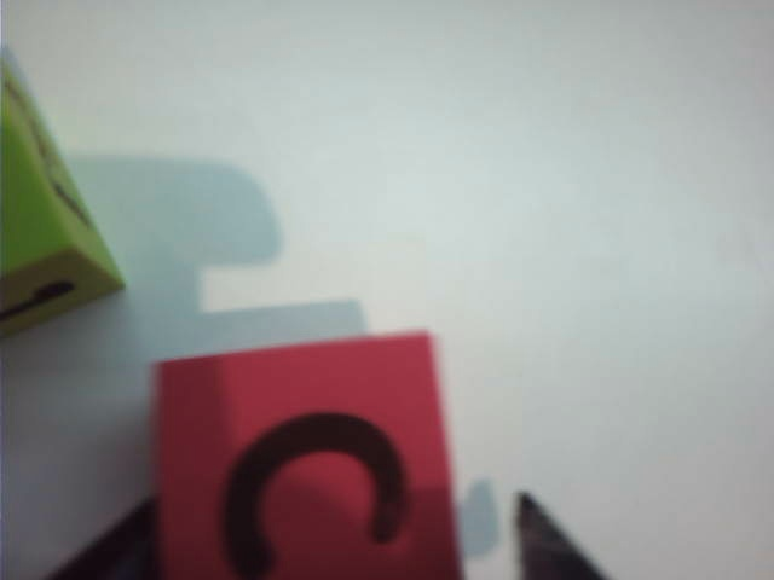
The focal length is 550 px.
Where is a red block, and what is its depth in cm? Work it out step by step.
Location: (305, 465)
Endpoints: (160, 471), (445, 456)
Size in the image = √((445 − 160)² + (471 − 456)²) = 285 px
Actual size ≈ 4.7 cm
Distance from the camera = focal length × actual size / size in the image = 550 × 4.7 / 285 = 9.1 cm
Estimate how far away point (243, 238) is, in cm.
14.9
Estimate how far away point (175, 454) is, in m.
0.090
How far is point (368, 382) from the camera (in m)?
0.097
